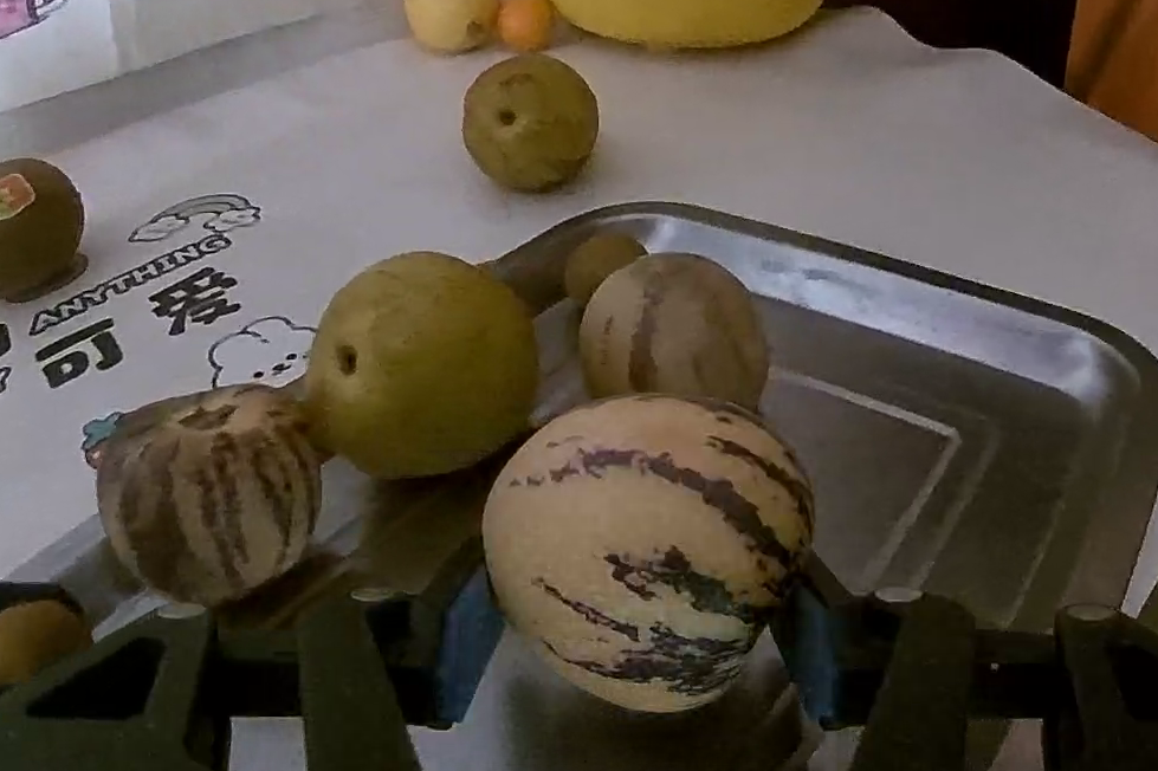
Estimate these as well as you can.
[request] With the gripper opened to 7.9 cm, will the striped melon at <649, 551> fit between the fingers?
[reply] Yes
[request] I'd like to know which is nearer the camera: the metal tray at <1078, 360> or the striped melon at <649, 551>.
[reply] The striped melon
